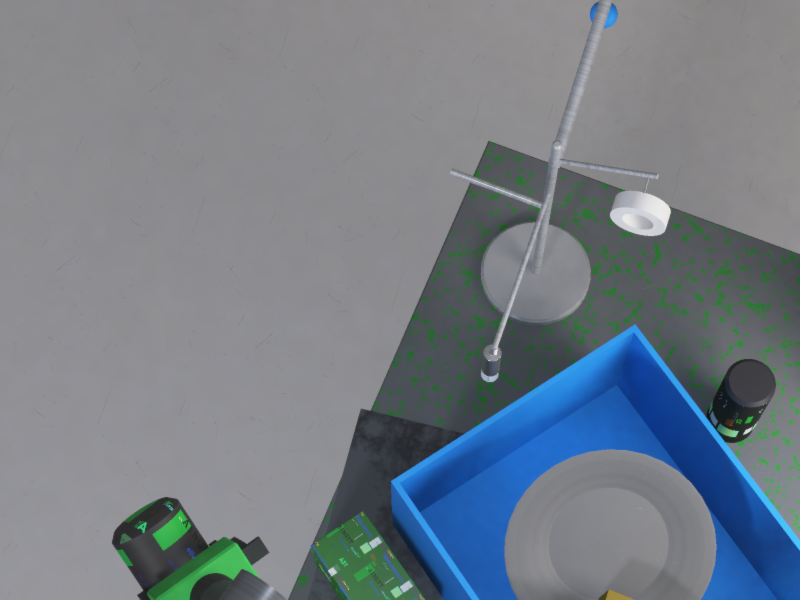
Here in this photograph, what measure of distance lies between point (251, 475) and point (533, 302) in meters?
0.822

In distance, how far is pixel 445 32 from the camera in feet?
9.784

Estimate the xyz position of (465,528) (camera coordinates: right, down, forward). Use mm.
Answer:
(71, 246, 1939)

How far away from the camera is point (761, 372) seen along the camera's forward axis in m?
1.863

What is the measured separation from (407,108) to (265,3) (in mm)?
308

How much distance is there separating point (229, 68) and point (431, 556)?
1.343 m

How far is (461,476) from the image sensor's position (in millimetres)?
1921

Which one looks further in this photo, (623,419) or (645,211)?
(623,419)

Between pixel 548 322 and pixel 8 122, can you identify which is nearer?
pixel 548 322

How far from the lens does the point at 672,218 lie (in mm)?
2074

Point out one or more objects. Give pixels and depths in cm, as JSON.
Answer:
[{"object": "battery", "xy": [490, 364], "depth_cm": 181.5}, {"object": "can", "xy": [741, 399], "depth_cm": 185.3}]

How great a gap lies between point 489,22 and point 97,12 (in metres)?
0.653

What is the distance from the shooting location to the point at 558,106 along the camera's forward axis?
293.1 centimetres

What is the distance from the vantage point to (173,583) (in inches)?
60.28

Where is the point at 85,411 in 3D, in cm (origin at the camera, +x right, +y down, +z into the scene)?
(-47.9, 17.0, 274.5)

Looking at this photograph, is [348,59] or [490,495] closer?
[490,495]

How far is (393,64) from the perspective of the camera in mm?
2961

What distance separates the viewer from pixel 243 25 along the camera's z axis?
2.990 meters
